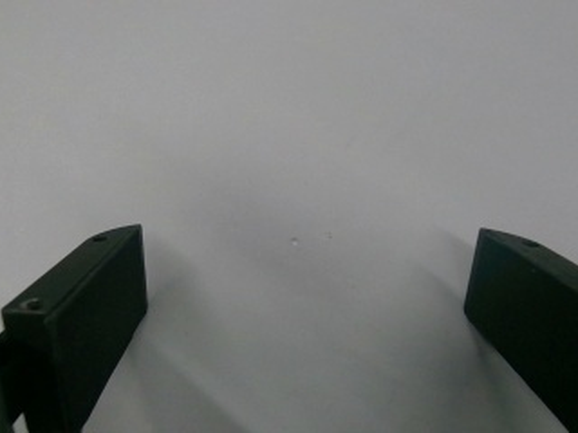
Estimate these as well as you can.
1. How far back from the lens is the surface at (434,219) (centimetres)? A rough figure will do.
12
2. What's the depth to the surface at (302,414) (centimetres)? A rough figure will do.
9
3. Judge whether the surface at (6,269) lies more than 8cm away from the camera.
Yep
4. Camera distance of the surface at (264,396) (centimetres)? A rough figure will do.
9
